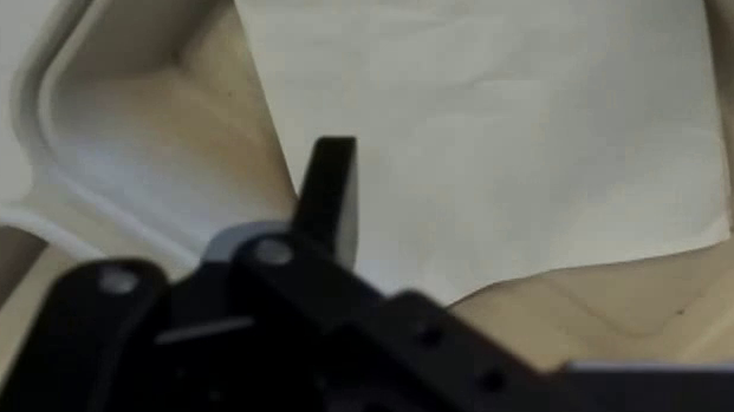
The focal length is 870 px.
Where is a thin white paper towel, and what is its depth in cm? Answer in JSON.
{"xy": [472, 11], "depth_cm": 23.3}
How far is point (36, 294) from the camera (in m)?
0.277
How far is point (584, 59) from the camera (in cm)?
23.8
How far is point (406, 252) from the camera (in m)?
0.257
